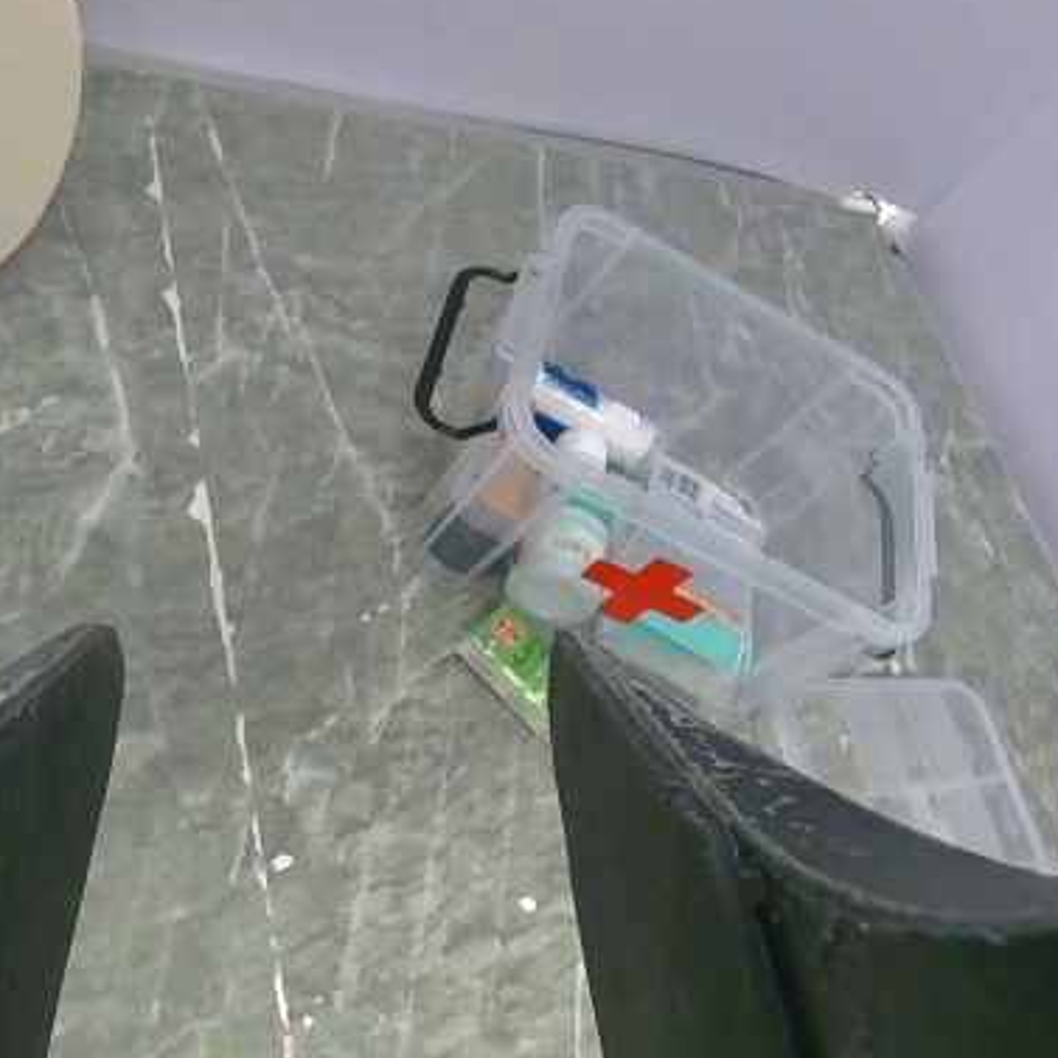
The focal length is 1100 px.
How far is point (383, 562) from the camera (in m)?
0.532
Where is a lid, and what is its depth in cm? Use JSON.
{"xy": [905, 745], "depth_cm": 61.2}
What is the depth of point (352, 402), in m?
0.572
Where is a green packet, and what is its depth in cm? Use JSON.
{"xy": [506, 646], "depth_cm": 51.2}
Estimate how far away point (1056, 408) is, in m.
0.813
